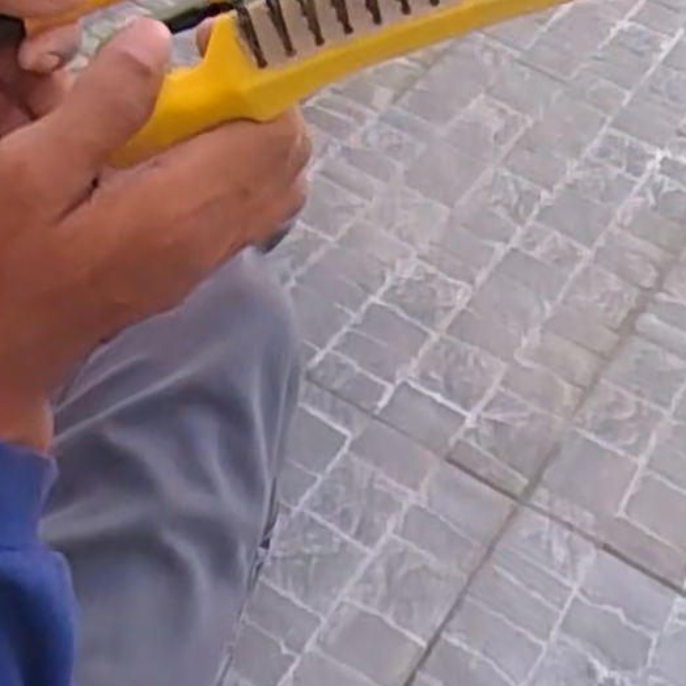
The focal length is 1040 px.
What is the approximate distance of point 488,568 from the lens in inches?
26.86

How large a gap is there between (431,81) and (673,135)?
23.7 cm

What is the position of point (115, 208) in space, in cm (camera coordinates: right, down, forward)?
(-6.3, -3.8, 29.8)

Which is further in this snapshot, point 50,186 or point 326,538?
point 326,538

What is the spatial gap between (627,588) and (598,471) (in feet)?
0.28

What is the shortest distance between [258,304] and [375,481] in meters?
0.22

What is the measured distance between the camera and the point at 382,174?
35.96 inches

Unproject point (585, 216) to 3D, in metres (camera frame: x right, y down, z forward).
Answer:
(0.209, -0.109, 0.882)

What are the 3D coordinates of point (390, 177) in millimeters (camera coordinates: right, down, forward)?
(42, -146, 912)

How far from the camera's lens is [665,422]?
75.5cm

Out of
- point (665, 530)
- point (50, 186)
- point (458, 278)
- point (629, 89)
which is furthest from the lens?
point (629, 89)

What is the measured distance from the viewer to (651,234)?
87.4 cm

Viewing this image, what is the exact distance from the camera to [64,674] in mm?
324

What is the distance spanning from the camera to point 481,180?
0.91 m

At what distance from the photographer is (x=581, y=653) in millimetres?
645

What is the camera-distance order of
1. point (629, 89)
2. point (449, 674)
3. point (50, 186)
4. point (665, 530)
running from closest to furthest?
1. point (50, 186)
2. point (449, 674)
3. point (665, 530)
4. point (629, 89)

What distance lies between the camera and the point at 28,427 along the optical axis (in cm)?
32.4

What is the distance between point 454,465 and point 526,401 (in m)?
0.08

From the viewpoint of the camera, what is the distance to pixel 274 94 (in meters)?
0.30

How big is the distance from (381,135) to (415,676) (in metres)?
0.50

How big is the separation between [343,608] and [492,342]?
0.805 ft

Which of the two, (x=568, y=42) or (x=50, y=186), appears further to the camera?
(x=568, y=42)

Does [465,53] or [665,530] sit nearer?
[665,530]
